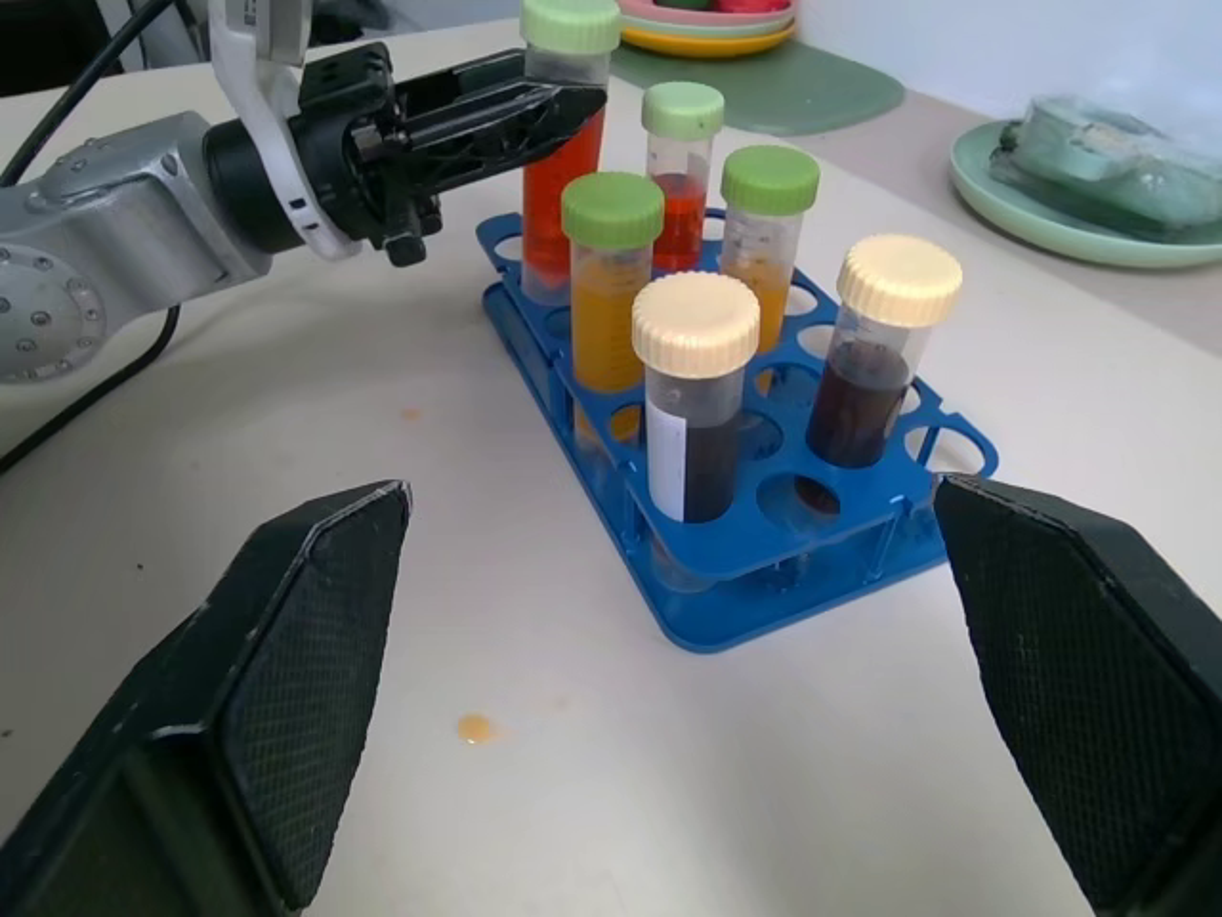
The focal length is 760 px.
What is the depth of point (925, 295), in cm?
20.8
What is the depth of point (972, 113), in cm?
63.0
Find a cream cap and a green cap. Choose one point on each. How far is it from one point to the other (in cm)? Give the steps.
Cream cap: pixel (694, 319), depth ≈ 19.4 cm
Green cap: pixel (766, 180), depth ≈ 25.7 cm
Offset in the image plane ≈ 6.7 cm
Depth offset = 25.7 − 19.4 = 6.3 cm
Total distance = √(offset in the image plane² + depth offset²) = √(6.7² + 6.3²) = 9.2 cm
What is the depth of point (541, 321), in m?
0.316
